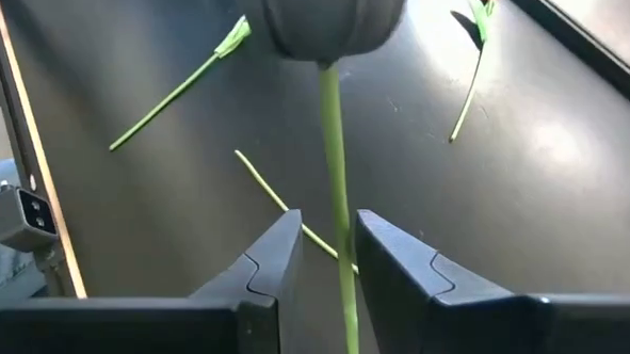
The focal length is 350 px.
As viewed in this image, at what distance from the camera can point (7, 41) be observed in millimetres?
426

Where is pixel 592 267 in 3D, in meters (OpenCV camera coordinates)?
(0.294, 0.096, 0.377)

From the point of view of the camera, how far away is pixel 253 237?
1.156 feet

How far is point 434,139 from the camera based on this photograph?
0.427 meters

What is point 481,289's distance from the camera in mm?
63

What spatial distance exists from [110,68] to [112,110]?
6.6 centimetres

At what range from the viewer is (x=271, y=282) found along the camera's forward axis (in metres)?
0.063

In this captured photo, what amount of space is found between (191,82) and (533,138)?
0.438 m

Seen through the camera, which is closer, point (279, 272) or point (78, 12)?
point (279, 272)

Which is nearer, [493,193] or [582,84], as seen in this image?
[493,193]

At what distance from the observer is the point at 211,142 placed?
393 mm

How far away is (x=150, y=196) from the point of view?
35.9cm

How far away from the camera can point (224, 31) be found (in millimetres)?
469

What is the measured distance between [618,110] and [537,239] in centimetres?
25.2

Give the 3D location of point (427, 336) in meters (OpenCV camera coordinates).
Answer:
(0.020, 0.029, 0.063)

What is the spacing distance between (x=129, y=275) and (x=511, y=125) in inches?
18.67

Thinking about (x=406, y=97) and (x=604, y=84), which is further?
(x=604, y=84)
